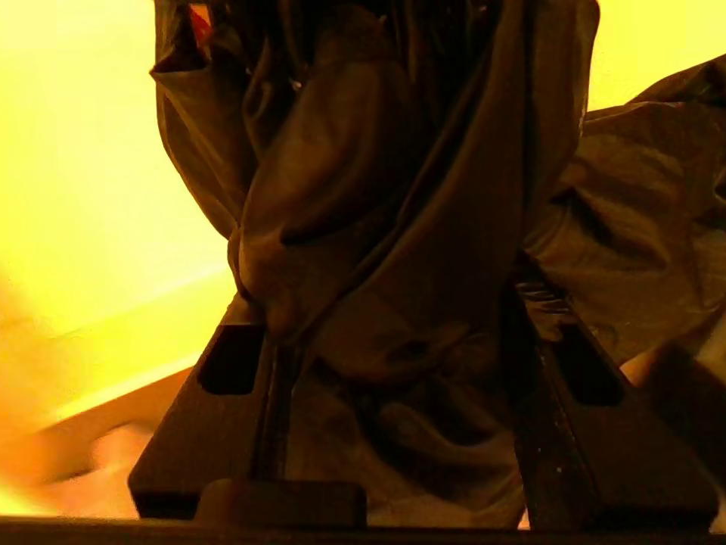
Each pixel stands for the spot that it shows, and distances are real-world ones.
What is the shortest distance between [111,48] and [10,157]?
8.1cm

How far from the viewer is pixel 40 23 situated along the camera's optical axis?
0.22 metres

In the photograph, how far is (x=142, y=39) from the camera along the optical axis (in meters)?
0.24

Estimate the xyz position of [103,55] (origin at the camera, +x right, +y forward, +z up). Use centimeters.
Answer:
(-13.2, 24.0, 11.0)

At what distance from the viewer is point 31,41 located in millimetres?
226

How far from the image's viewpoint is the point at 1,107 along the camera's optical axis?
0.24 metres

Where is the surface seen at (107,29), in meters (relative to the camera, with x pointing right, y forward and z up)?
(-0.127, 0.234, 0.120)

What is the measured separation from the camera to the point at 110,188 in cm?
27.9

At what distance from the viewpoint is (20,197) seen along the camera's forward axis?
0.858 feet

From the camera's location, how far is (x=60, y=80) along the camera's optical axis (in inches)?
9.43

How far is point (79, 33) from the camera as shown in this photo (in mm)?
231

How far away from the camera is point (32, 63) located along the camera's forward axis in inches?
9.10

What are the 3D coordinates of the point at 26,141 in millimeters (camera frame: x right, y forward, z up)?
(-178, 249, 70)
